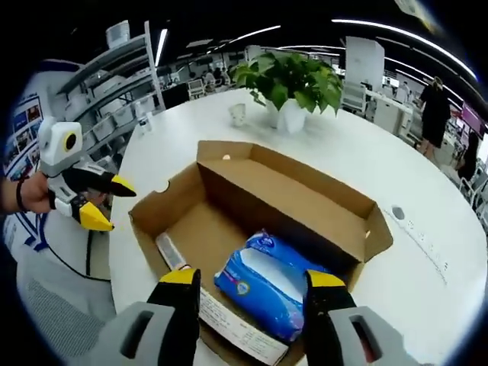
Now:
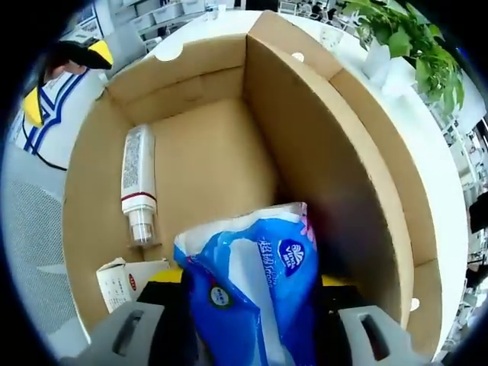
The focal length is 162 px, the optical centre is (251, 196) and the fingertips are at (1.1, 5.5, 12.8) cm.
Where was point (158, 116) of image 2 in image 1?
[166, 226]
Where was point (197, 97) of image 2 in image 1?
[185, 207]
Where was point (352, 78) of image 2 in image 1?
[260, 147]
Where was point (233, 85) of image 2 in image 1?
[201, 193]
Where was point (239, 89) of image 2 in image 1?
[204, 195]
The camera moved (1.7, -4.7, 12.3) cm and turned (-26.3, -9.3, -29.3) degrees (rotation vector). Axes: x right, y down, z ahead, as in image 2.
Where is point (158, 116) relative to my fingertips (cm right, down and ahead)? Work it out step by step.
Same point in image 1: (166, 226)
Lens distortion: too large to triangulate
Depth by eye ≈ 15.3 cm
Right of the camera ≈ -11.1 cm
Down from the camera ≈ -9.6 cm
From the fingertips = (right, down, depth) − fingertips = (-11.1, -9.6, 15.3) − (1.1, 5.5, 12.8) = (-12.2, -15.1, 2.5) cm
Would closing now pinch that exact spot? no
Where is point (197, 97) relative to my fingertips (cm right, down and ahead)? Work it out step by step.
Same point in image 1: (185, 207)
Lens distortion: too large to triangulate
Depth by eye ≈ 15.3 cm
Right of the camera ≈ -6.1 cm
Down from the camera ≈ -11.3 cm
From the fingertips = (right, down, depth) − fingertips = (-6.1, -11.3, 15.3) − (1.1, 5.5, 12.8) = (-7.2, -16.8, 2.5) cm
Would closing now pinch that exact spot? no
